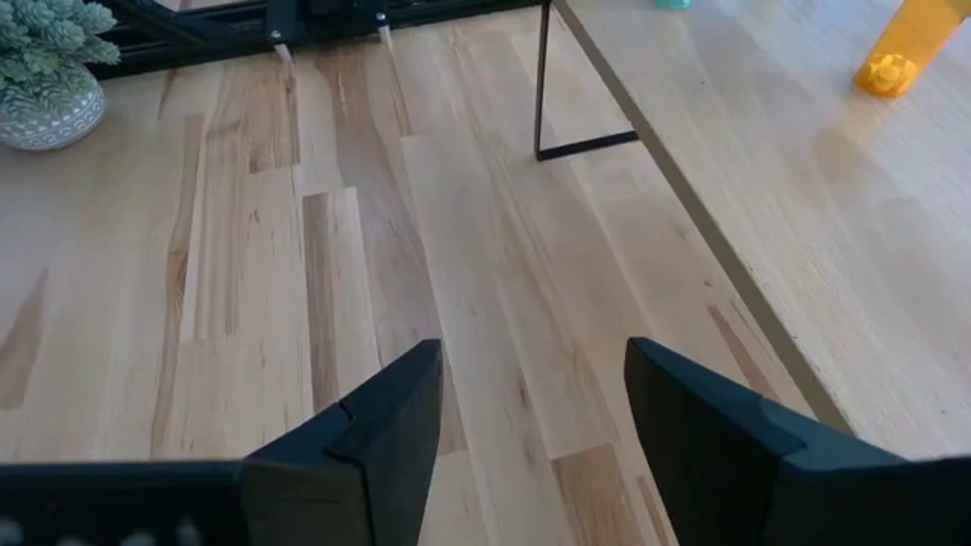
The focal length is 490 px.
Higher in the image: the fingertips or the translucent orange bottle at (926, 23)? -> the translucent orange bottle at (926, 23)
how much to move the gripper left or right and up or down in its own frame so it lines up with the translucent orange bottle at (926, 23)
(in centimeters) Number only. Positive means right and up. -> (17.0, 8.2)
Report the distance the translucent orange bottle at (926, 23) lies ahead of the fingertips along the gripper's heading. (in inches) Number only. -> 5.2
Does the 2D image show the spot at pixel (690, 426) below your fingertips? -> yes
